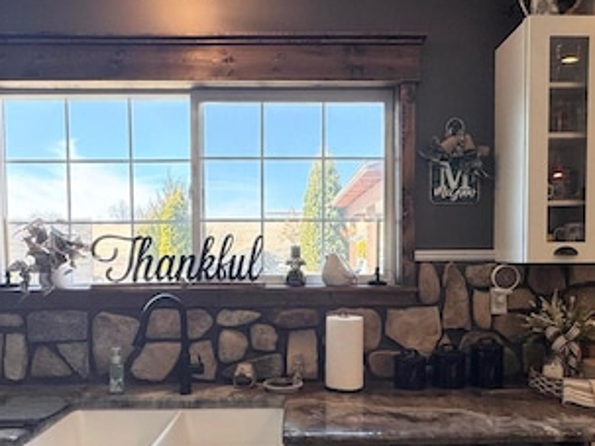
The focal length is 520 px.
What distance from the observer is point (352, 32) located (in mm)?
2269

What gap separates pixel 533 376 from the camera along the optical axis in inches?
80.1

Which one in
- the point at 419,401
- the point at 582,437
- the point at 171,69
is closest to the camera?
the point at 582,437

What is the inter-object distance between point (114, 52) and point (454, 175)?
1539mm

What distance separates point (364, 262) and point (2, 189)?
1683mm

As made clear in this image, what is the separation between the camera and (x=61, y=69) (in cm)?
228

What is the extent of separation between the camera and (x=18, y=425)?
5.56ft

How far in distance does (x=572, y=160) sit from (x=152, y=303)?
5.67ft

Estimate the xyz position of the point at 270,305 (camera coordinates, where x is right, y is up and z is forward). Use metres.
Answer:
(-0.12, -0.37, 2.24)

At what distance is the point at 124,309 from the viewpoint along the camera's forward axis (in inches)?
88.3

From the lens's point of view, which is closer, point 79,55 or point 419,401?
point 419,401

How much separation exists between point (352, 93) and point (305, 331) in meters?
1.08

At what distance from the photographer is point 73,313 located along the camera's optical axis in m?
2.24

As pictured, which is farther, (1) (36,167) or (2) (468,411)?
(1) (36,167)

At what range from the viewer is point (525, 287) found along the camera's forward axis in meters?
2.23

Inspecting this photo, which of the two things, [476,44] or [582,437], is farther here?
[476,44]

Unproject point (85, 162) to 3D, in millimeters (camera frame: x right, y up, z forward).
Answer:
(-967, 263, 2430)

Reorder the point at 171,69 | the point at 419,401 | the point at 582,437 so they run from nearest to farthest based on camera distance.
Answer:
1. the point at 582,437
2. the point at 419,401
3. the point at 171,69

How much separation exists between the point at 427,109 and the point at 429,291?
0.79 metres

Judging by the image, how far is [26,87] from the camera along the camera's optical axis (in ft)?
7.83

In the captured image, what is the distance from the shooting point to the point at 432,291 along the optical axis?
223 cm

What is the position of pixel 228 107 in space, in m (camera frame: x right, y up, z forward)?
(-0.31, 0.51, 2.41)

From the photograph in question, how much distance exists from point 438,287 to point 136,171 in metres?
1.46
